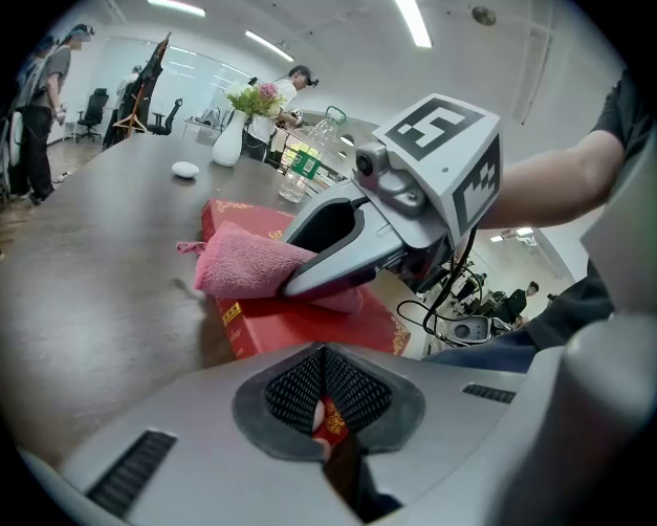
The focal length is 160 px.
pixel (314, 310) observed depth: 142mm
pixel (444, 175) observed depth: 75mm
pixel (305, 358) observed depth: 67mm
pixel (259, 271) observed depth: 112mm
